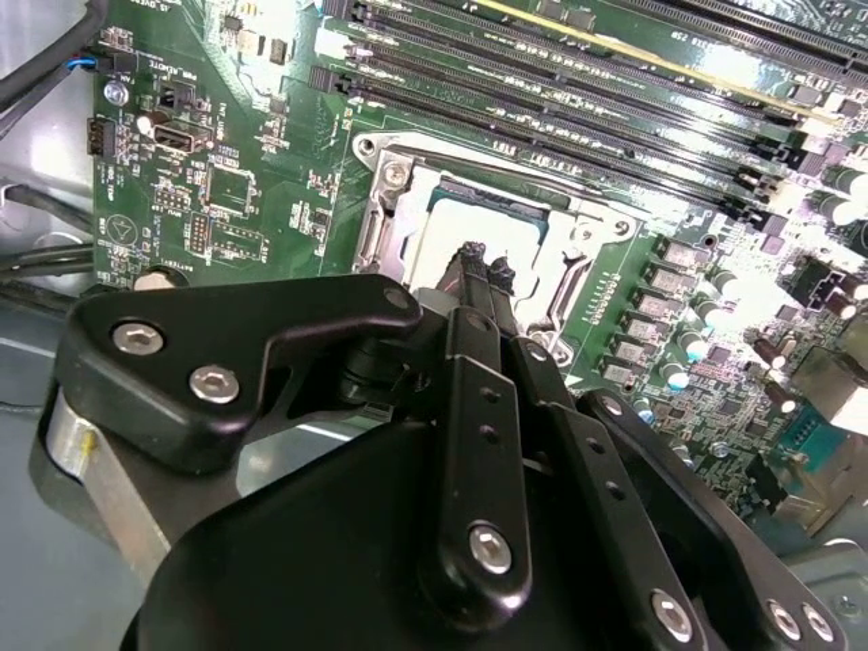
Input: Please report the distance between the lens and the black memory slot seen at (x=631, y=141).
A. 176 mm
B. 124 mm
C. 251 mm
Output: A
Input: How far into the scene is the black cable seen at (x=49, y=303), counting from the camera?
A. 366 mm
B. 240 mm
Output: B
